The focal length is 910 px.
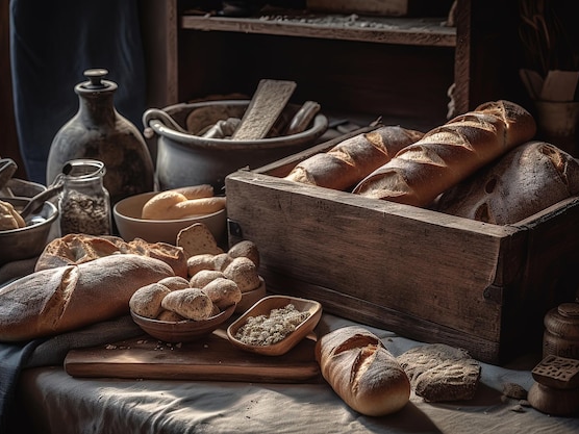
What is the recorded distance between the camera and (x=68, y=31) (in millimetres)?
2365

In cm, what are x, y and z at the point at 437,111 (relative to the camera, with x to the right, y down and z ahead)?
(37, -26, 226)

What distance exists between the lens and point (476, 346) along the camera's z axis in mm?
1364

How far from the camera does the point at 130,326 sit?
4.63ft

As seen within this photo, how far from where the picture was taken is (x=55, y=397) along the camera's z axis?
130cm

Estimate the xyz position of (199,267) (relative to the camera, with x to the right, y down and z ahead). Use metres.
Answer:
(-0.16, 0.09, 1.57)

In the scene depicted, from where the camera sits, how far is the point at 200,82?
7.60 feet

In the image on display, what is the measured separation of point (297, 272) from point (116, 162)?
55 cm

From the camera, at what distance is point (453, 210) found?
1530mm

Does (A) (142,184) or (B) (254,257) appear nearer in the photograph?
(B) (254,257)

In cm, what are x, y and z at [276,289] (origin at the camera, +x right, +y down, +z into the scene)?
(-2, 13, 162)

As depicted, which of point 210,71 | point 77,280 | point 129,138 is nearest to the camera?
point 77,280

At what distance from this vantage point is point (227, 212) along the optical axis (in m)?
1.68

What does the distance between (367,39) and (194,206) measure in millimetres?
498

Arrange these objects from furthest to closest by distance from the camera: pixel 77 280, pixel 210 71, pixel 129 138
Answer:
pixel 210 71 → pixel 129 138 → pixel 77 280

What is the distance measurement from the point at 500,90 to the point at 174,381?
912 millimetres

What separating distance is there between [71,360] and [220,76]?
1219 mm

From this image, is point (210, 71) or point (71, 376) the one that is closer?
point (71, 376)

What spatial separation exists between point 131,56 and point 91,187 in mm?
689

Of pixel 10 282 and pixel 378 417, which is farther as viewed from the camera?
pixel 10 282

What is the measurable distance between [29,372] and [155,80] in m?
1.20

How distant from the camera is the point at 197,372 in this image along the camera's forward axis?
132 cm

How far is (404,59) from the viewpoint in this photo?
229 centimetres
